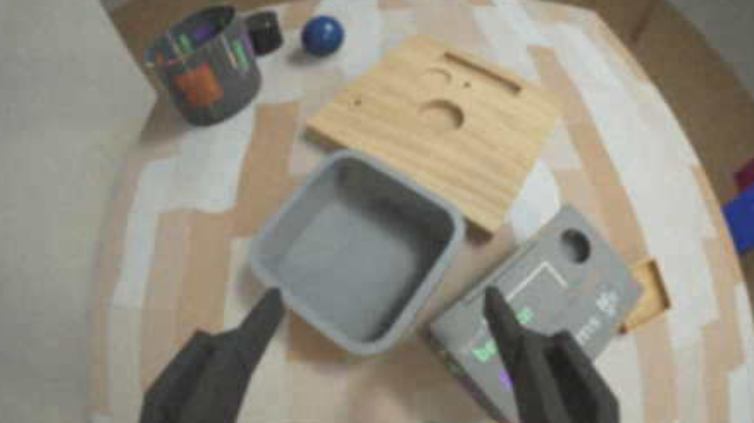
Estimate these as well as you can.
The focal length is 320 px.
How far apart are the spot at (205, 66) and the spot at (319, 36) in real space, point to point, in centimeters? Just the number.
13.9

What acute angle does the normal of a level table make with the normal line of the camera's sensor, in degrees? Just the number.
27

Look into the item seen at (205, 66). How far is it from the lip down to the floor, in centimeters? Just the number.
10.1

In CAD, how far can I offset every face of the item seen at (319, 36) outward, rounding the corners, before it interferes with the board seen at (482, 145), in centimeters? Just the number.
6.1

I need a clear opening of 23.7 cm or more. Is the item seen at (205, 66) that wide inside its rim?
no

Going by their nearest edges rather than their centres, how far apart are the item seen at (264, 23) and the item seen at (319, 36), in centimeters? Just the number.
4.9

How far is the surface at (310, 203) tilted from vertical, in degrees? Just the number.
0

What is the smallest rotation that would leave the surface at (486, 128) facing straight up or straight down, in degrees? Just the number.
0

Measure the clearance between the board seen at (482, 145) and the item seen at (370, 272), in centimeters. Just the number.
1.1

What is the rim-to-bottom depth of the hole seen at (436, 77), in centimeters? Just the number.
0.5

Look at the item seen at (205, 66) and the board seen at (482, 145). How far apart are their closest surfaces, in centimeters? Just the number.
10.4

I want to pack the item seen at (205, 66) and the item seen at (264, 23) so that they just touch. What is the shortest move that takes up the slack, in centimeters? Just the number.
1.6

